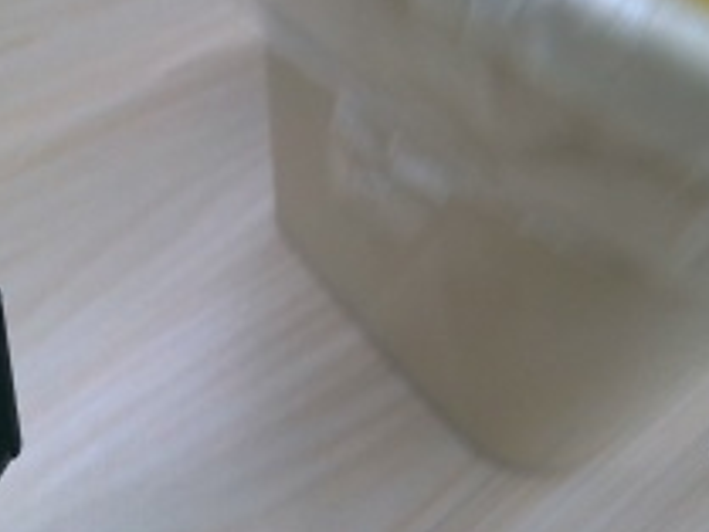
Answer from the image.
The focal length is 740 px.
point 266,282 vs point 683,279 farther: point 266,282
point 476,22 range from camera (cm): 11.6
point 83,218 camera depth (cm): 26.1
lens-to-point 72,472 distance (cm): 20.7
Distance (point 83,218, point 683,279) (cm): 20.5
